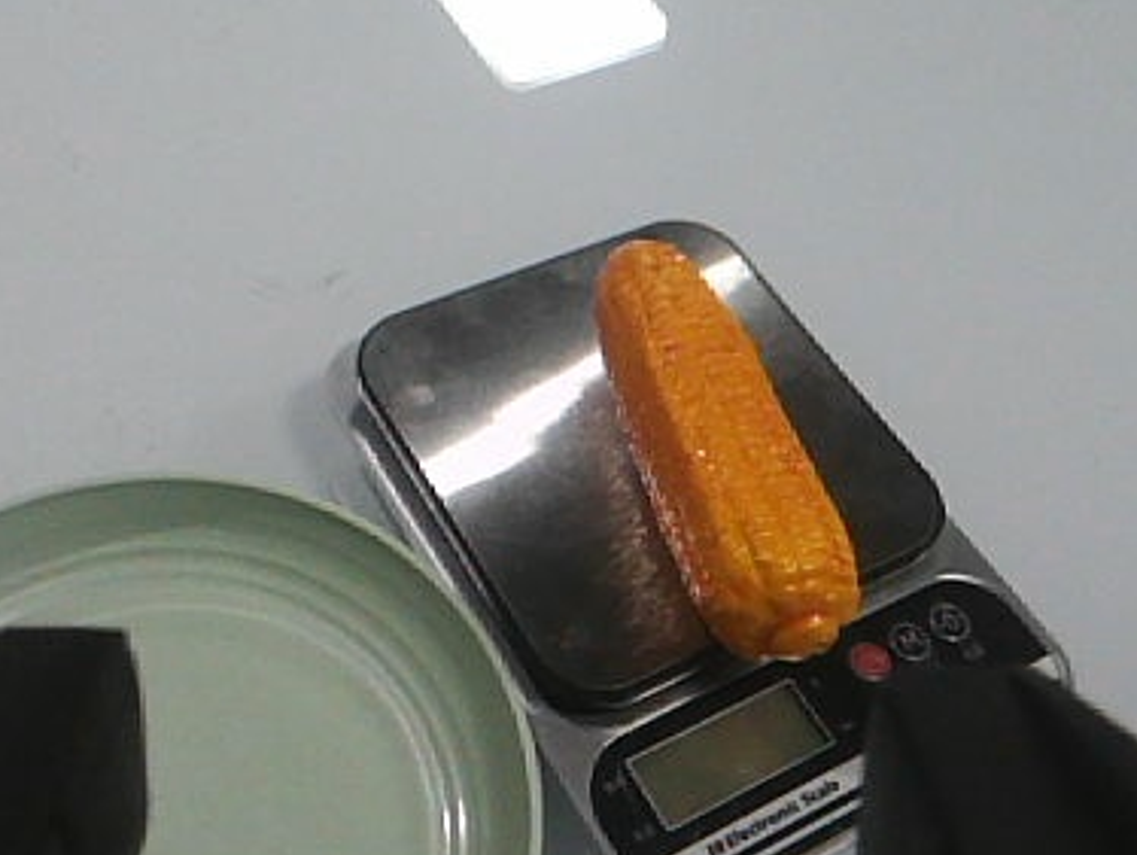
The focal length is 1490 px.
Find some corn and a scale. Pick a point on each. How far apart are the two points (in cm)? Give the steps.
Corn: at (743, 506), depth ≈ 37.7 cm
Scale: at (709, 765), depth ≈ 39.0 cm
Offset across the image ≈ 6.9 cm
Depth offset = 39.0 - 37.7 = 1.3 cm
Distance = √(offset across the image² + depth offset²) = √(6.9² + 1.3²) = 7.0 cm
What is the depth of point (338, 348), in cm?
49.6
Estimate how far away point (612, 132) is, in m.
0.577
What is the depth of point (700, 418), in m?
0.394
